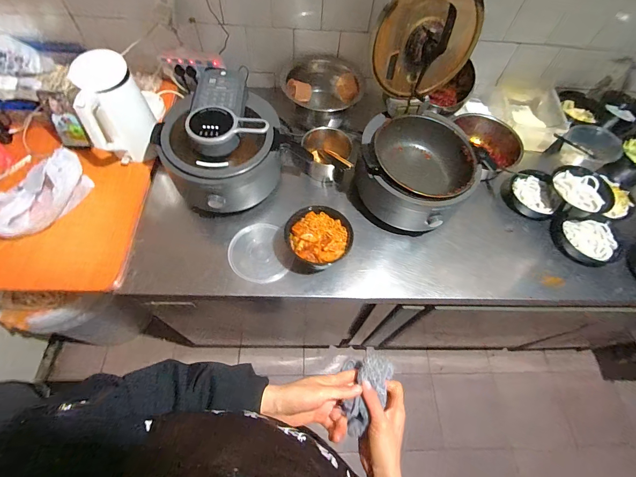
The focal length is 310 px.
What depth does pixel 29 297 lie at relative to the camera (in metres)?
0.997

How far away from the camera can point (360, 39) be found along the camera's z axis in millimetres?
1051

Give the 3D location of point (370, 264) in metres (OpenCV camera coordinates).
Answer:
(0.156, 0.077, 0.921)

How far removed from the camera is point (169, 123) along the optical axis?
81.8 centimetres

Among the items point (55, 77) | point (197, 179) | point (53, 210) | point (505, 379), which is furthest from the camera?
point (505, 379)

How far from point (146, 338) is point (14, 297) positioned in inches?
24.48

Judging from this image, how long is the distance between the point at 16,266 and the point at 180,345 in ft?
2.921

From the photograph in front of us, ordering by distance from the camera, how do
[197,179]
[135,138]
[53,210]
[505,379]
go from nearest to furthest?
[197,179] < [53,210] < [135,138] < [505,379]

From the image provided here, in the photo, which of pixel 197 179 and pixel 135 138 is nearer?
pixel 197 179

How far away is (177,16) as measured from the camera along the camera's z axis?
966mm

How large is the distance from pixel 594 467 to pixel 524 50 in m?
1.795

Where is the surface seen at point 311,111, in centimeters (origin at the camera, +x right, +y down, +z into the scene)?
(-2.3, -43.0, 105.3)

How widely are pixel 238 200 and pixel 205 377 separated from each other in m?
0.493

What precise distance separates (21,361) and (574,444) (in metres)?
2.459

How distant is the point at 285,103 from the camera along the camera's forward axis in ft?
3.966

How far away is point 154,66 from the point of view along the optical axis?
1.061 m

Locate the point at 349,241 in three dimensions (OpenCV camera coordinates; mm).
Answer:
(82, 8, 804)

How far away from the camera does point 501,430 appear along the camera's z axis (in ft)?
5.295

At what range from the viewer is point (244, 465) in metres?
0.238

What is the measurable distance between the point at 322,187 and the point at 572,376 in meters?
1.610

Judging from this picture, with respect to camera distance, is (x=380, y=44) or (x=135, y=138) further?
(x=135, y=138)

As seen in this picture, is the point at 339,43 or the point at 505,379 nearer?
the point at 339,43

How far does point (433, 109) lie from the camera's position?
44.36 inches
